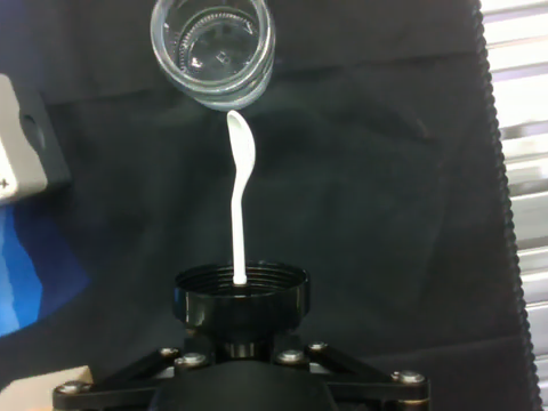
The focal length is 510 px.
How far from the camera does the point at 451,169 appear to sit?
36.4cm

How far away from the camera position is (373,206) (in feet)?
1.199

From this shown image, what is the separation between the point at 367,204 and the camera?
0.365 metres

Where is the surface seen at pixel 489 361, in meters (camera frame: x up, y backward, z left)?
(-0.111, -0.379, -0.153)

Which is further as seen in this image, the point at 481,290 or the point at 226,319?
the point at 481,290

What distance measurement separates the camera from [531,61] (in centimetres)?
35.8

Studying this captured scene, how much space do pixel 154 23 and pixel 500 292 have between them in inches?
11.48

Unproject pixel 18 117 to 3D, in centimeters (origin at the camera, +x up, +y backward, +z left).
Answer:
(5.3, -30.6, 15.4)

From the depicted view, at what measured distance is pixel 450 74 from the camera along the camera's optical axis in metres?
0.357

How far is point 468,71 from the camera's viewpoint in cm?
35.7

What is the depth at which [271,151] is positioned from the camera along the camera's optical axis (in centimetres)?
36.0

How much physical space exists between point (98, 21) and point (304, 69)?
14.5 cm

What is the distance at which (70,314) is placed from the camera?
0.370 m

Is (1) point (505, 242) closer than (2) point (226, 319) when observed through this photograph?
No

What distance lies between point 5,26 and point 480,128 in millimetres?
334

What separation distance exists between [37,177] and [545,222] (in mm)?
338
